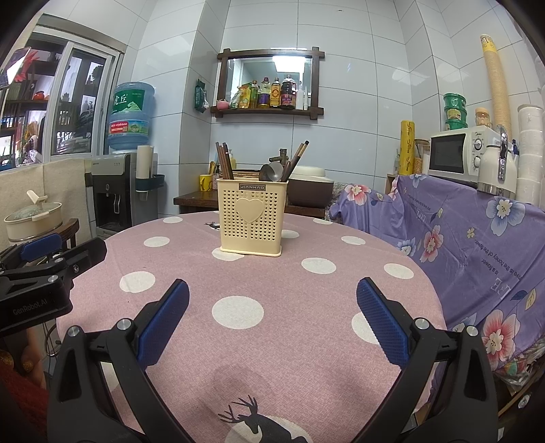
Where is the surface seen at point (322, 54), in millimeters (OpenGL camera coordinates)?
(354, 1171, -1107)

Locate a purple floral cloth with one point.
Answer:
[477,239]

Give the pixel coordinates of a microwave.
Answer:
(456,153)

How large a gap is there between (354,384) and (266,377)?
0.089m

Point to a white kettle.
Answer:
(496, 170)

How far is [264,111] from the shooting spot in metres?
1.259

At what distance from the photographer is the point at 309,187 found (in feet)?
3.032

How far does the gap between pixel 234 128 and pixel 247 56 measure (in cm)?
58.9

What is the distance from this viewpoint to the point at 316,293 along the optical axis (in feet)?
1.026

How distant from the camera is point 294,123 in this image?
1.316 meters

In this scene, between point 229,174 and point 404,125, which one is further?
point 404,125

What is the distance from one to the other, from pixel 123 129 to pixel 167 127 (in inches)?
10.86

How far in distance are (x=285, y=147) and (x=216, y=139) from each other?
0.500 meters

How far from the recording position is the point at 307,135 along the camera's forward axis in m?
1.327

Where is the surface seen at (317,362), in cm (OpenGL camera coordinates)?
(4.7, -15.1, -18.1)

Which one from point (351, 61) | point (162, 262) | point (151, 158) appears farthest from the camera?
point (351, 61)

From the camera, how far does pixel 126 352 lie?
0.047 metres

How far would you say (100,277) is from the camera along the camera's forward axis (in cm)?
27.5

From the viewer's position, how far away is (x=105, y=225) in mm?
934

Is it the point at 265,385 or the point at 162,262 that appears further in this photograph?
the point at 162,262
